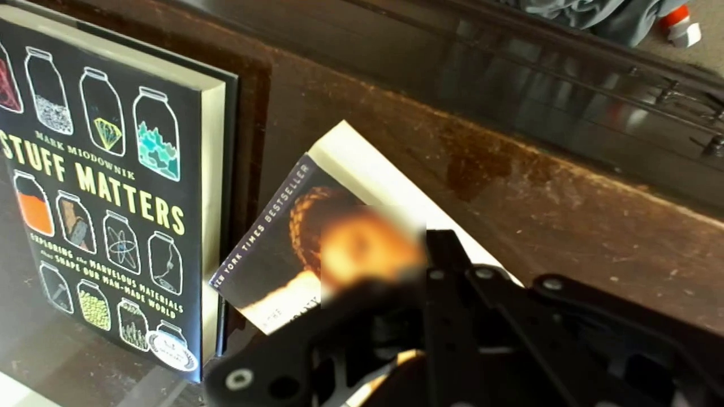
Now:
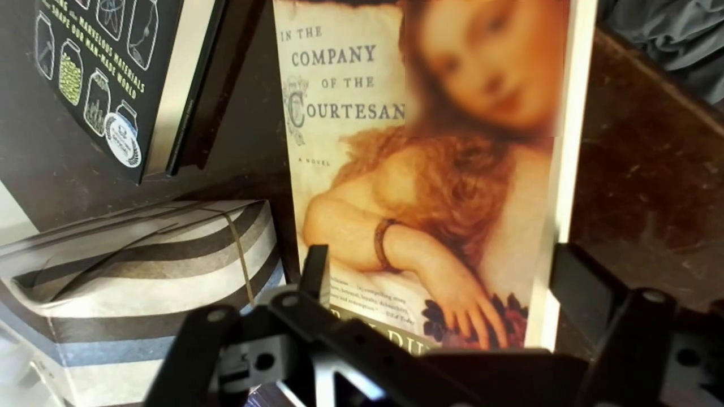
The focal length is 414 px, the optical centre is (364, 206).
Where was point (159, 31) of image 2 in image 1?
[184, 263]
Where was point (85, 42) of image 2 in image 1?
[102, 279]
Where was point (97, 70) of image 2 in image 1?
[124, 299]
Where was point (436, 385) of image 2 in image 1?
on the gripper
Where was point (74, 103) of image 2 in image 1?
[106, 328]
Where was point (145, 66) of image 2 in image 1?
[178, 292]
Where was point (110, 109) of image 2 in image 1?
[149, 329]
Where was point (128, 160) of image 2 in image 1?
[184, 366]
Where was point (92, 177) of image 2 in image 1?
[135, 369]
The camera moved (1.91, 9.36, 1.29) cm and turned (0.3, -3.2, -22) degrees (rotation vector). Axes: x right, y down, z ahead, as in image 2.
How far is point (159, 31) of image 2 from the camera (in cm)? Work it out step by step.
Same point in image 1: (184, 263)
Lens distortion: small
Without the rotation = (184, 263) rotated by (-0.3, 3.2, 22) degrees = (202, 198)
Parallax in y = 198 - 31 = 167 px
Pixels from centre = 198 - 206 = -8 px
Depth = (focal length · move down - pixels from centre · move ahead) / parallax = (414 · 9.36 - (-8) · 1.29) / 167 = (3875.04 - (-10.32)) / 167 = 3885.36 / 167 = 23.3 cm
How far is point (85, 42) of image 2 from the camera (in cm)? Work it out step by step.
Same point in image 1: (102, 279)
Lens distortion: small
Without the rotation = (102, 279) rotated by (-0.3, 3.2, 22) degrees = (125, 183)
Parallax in y = 183 - 42 = 141 px
Pixels from centre = 183 - 206 = -23 px
Depth = (focal length · move down - pixels from centre · move ahead) / parallax = (414 · 9.36 - (-23) · 1.29) / 141 = (3875.04 - (-29.67)) / 141 = 3904.71 / 141 = 27.7 cm
